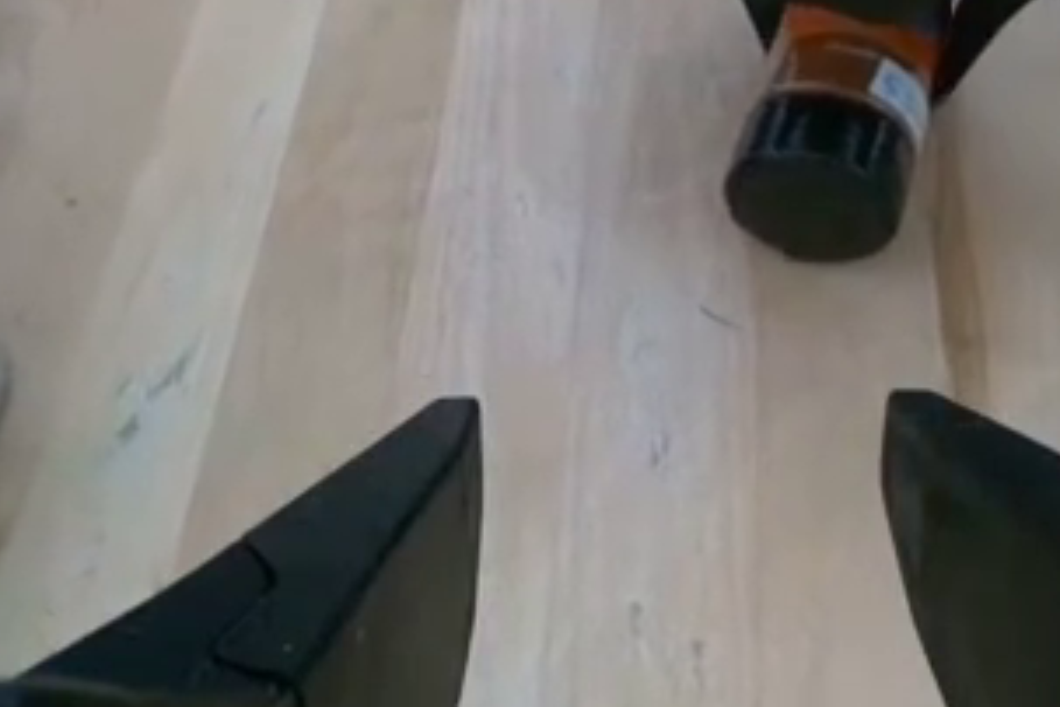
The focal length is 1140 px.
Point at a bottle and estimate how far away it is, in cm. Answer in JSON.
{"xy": [844, 113], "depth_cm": 26.6}
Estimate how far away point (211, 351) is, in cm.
30.7
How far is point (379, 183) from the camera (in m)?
0.33
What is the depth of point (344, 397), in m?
0.29
